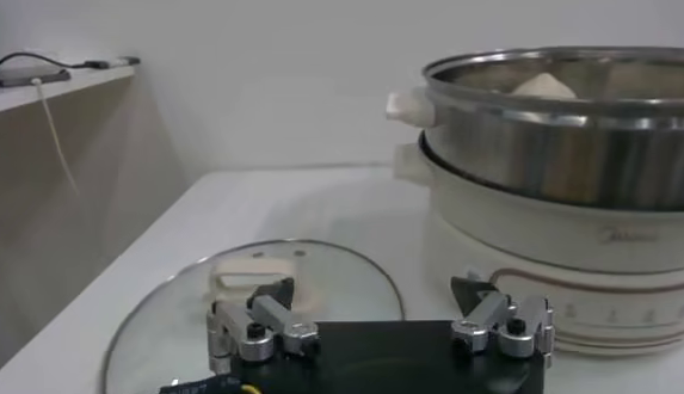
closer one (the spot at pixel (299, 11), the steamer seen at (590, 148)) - The steamer seen at (590, 148).
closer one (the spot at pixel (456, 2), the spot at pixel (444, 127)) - The spot at pixel (444, 127).
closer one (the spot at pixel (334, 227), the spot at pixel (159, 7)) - The spot at pixel (334, 227).
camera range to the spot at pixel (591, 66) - 44.6 cm.
